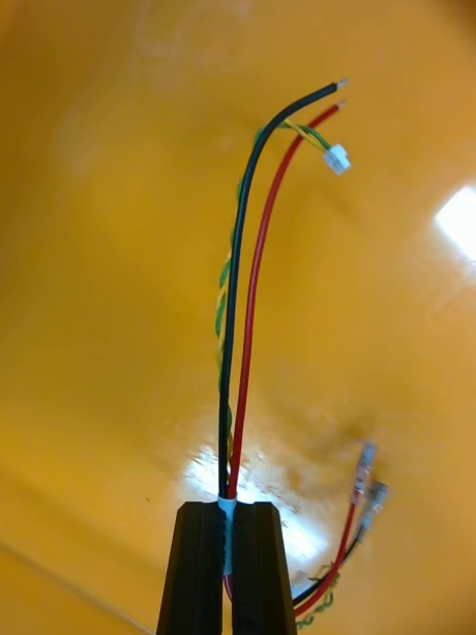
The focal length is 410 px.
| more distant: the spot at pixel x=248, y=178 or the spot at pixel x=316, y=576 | spot at pixel x=316, y=576 |
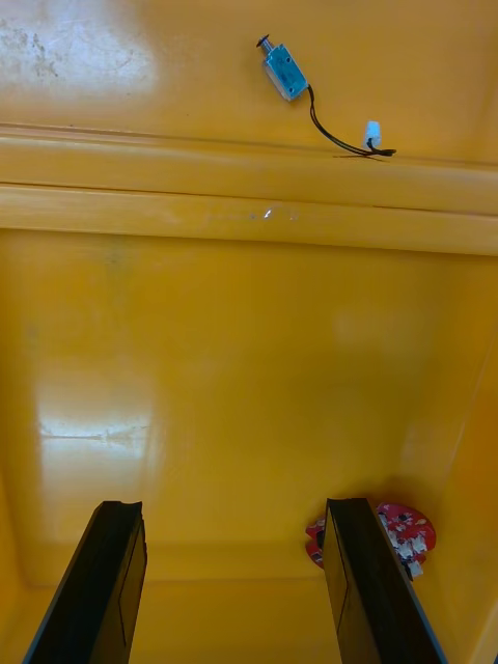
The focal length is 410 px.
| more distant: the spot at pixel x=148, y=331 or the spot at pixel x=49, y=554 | spot at pixel x=49, y=554 |
